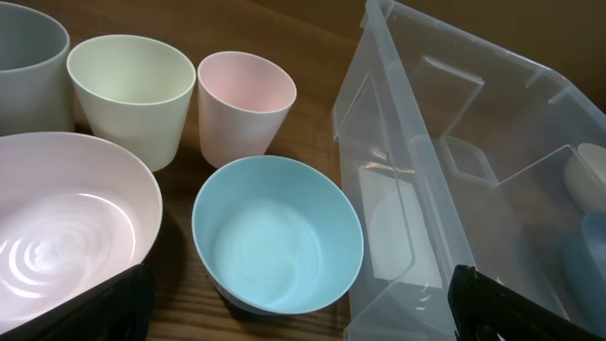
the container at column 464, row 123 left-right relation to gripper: right
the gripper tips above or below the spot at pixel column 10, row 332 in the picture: above
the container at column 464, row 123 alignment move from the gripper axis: right by 224 mm, down by 56 mm
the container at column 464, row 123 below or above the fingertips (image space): above
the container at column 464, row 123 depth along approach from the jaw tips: 343 mm
